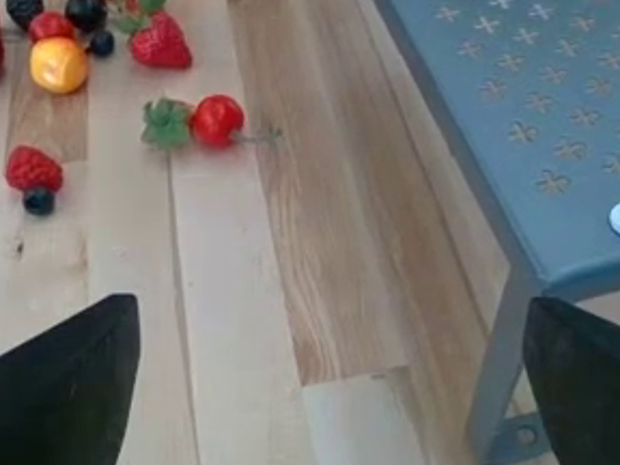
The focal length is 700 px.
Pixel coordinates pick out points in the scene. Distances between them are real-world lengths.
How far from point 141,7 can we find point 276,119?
4.77 inches

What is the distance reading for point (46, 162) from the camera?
342 millimetres

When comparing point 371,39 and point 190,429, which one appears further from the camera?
point 371,39

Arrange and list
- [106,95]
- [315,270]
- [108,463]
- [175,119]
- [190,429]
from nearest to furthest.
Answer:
1. [108,463]
2. [190,429]
3. [315,270]
4. [175,119]
5. [106,95]

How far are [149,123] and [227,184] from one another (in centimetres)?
5.2

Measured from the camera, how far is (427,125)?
35.1 cm

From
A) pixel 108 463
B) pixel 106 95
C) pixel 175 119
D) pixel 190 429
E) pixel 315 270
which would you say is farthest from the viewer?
pixel 106 95

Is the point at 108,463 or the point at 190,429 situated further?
the point at 190,429

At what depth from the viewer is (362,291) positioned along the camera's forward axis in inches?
11.94

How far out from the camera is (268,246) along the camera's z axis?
1.048ft

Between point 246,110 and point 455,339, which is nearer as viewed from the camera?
point 455,339

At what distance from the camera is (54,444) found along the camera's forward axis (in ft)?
0.249

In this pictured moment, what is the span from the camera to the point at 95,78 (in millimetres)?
391

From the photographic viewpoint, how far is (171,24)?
1.240 feet

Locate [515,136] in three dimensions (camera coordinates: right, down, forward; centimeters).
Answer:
(4.9, -2.3, 17.2)

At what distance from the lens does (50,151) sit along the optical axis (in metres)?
0.362

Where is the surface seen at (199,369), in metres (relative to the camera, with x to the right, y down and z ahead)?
(-0.046, 0.056, 0.288)

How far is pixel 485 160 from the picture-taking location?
0.558ft

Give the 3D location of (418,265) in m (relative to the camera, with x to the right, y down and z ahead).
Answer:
(0.046, 0.014, 0.308)

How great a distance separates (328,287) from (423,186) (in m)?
0.069

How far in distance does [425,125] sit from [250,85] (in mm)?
97

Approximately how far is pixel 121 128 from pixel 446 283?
0.187m

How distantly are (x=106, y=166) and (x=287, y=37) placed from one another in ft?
0.420
